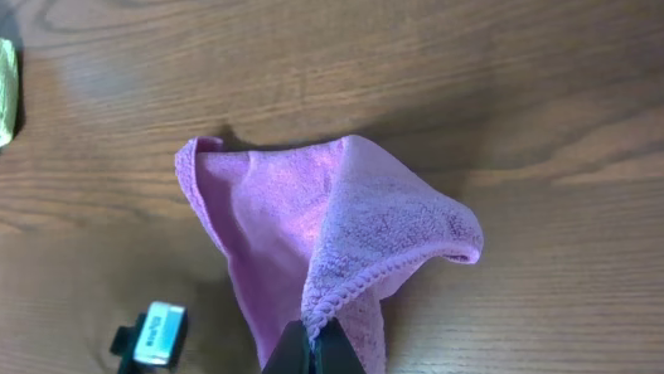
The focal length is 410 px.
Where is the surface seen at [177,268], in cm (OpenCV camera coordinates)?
(-13.8, 7.3, 35.3)

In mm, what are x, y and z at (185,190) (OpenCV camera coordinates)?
(-125, 3, 340)

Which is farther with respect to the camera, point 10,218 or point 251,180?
point 10,218

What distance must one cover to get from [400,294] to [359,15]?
0.699ft

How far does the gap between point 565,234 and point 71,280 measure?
0.436 meters

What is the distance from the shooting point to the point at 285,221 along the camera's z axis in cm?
31.4

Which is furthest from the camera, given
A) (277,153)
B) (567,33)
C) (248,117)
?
(248,117)

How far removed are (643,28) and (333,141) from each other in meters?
0.204

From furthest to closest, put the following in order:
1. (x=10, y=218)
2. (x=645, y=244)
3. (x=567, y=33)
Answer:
(x=10, y=218), (x=567, y=33), (x=645, y=244)

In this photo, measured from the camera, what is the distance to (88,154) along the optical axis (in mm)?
406

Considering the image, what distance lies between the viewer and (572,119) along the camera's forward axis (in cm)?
26.7

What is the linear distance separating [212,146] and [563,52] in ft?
0.878

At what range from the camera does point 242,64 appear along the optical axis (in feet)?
1.163

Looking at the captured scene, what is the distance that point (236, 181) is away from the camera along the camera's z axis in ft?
1.087

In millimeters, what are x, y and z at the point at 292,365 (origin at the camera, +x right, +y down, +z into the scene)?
(-7, 31, 69)

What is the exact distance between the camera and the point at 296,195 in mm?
312

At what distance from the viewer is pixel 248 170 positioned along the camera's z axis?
329mm

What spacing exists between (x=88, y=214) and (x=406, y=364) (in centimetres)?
33.3

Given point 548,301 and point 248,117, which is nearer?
point 548,301

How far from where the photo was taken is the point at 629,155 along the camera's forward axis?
255 millimetres

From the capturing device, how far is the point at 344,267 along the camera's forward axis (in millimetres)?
105

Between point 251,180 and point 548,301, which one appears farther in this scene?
point 251,180

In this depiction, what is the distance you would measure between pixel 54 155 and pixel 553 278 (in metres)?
0.476
